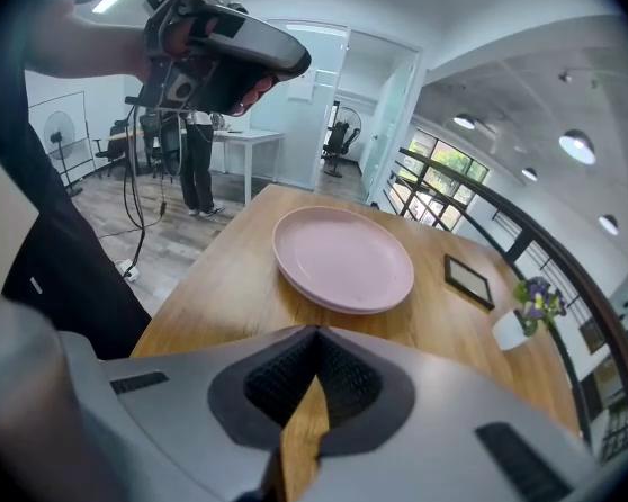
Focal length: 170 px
What's the distance to the pink plate @ (342, 259) from the camera position, in meters? -> 0.31 m
Roughly how far is the pink plate @ (342, 259) from the point at (377, 149) in the actual scene, in meters? -> 2.97 m
What distance is there between the point at (377, 159) and the point at (247, 158), in meters? -> 2.00 m
Which is closer: the point at (377, 149), the point at (247, 158)? -> the point at (247, 158)
